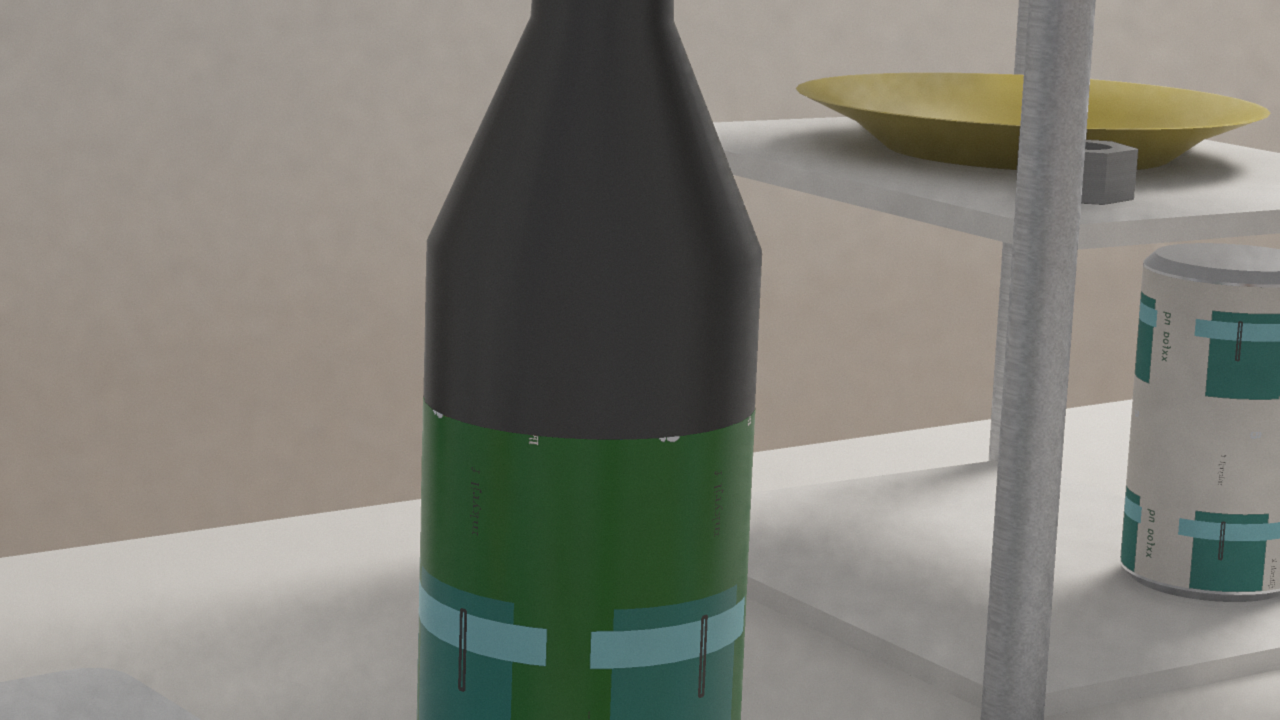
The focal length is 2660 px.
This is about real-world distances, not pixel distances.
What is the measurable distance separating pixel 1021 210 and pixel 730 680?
257 mm

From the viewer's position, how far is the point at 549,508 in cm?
57.6

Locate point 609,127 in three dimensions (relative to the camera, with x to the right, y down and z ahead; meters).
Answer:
(-0.007, -0.050, 0.571)

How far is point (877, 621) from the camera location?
3.039ft

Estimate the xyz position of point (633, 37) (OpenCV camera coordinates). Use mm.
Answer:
(-1, -70, 576)

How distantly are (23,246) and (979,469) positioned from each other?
17.46 inches

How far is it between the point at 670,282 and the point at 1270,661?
0.42 meters

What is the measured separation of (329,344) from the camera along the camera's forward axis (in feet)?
4.31

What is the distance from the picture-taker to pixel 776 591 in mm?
959

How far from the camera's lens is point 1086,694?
2.849 feet

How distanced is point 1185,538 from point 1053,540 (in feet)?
0.47

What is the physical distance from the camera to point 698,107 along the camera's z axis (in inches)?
23.08

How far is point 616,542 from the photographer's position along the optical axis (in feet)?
1.90

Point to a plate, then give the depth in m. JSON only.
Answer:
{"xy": [1006, 108], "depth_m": 1.048}

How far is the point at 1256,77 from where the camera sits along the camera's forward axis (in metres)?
1.66

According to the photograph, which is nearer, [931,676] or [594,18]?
[594,18]

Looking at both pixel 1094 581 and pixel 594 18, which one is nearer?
pixel 594 18

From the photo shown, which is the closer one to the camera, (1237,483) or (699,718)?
(699,718)
